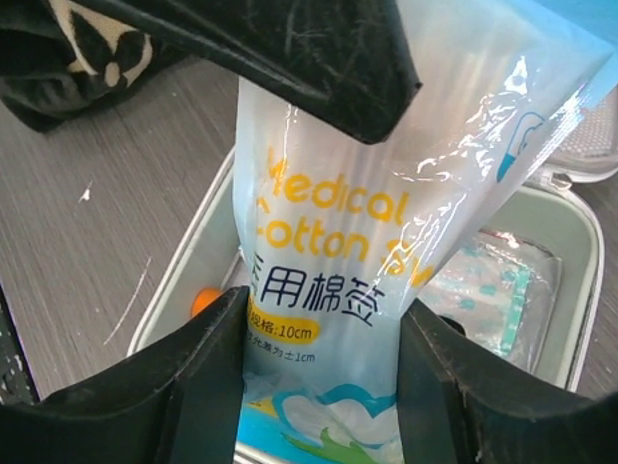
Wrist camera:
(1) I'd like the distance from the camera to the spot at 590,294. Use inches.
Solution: 11.8 in, roughly.
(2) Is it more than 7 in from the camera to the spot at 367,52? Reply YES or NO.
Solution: NO.
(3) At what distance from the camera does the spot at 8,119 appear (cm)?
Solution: It's about 53.9 cm away.
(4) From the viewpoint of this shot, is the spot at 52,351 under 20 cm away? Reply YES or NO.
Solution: NO.
